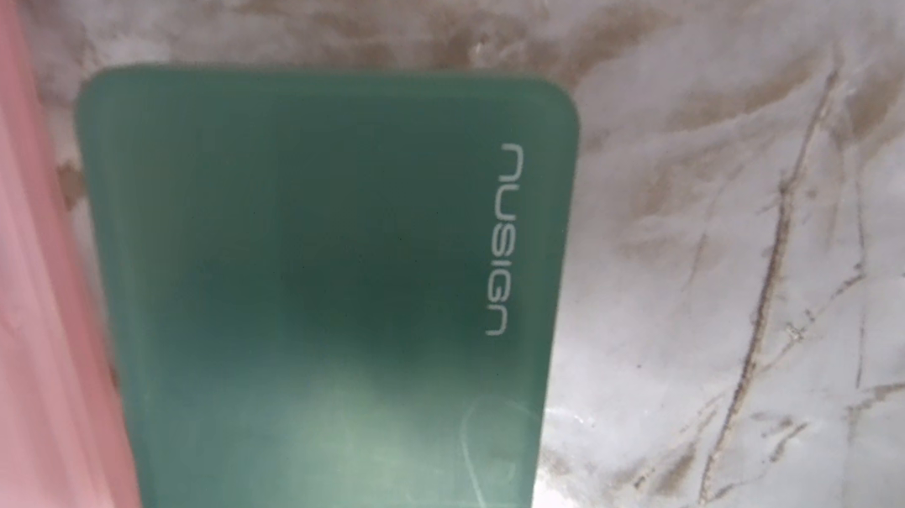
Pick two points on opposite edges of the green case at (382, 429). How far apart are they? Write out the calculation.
Actual size: about 6.6 cm
Edges: (128, 423), (539, 434)
Size in the image = sqrt((539 - 128)^2 + (434 - 423)^2) = 411 px
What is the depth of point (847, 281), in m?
0.115
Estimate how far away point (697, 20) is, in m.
0.096
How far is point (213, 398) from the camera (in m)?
0.089
